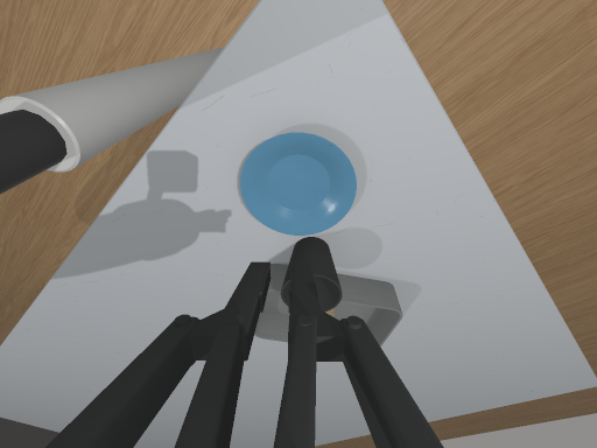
fingertips to the surface at column 356, row 16, forward component along the tool axis only in cm? Number only. 17.1
If the end effector travels 43 centimetres straight along where it's pointed, does it stop short of the plate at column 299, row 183? Nope
What is the forward (approach-axis) distance from the jaw tips to the cup in cm? Number only. 19.7
Compute the displacement from the fingertips to the surface at column 384, row 35 in the end-effector frame. (Unit: cm) 8.9 to the right; 16.3 up; 17.5 forward
The surface at column 356, row 16 on the left side of the tool? Nope
How should the jaws travel relative to themselves to get to the surface at column 176, row 166 in cm? 15.4 to the left; 3.7 up; 23.2 forward
Give me the in-plane correction for aiming the gripper at the plate. (Unit: cm) 0.7 to the right; 1.4 up
For alignment with the cup, what lateral step should the arm take in cm? 3.6 to the right
